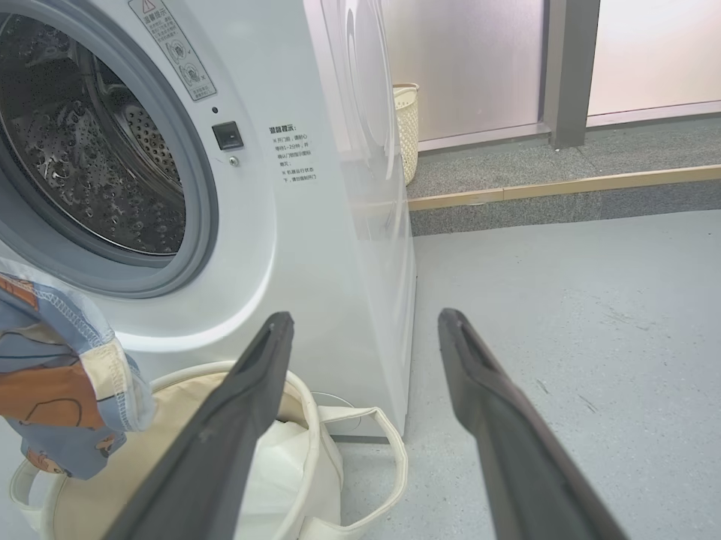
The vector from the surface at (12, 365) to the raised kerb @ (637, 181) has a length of 1173mm.
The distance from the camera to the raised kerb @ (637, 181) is 909mm.
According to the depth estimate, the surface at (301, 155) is 313mm from the camera.
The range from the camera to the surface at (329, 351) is 459mm.
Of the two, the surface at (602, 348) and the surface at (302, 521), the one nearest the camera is the surface at (302, 521).
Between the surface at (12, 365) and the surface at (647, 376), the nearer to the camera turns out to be the surface at (12, 365).
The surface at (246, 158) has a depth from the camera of 341mm.
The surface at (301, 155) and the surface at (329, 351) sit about 246mm from each other.
